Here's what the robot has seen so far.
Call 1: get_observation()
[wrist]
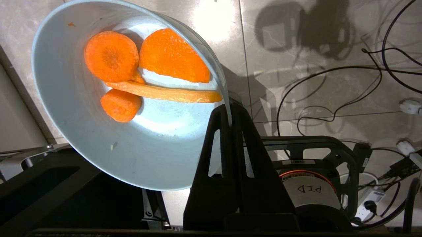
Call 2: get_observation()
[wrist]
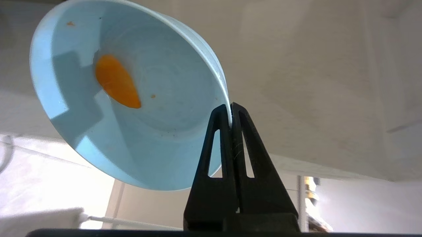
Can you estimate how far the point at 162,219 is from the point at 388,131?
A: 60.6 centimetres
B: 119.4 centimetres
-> B
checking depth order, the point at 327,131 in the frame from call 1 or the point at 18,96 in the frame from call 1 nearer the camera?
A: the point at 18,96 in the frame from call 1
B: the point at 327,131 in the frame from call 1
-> B
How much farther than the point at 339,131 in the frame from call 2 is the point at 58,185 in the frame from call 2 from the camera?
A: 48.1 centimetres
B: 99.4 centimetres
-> A
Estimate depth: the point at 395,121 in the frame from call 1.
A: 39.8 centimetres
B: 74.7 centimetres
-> B
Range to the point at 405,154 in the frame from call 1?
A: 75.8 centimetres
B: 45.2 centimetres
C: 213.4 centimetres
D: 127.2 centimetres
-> A
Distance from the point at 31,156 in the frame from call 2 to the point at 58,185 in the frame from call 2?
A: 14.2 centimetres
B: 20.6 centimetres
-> B
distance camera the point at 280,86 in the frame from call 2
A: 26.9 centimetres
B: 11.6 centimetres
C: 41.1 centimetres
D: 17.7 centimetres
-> C
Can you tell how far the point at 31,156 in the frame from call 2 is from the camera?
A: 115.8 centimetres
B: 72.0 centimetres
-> B
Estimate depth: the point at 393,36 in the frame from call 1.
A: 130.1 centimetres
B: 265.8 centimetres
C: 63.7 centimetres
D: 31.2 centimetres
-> C
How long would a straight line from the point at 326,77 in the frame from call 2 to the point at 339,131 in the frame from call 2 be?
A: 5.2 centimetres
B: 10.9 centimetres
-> B
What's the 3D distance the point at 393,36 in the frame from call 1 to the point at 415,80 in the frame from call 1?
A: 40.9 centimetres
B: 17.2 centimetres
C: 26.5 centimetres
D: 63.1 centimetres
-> B
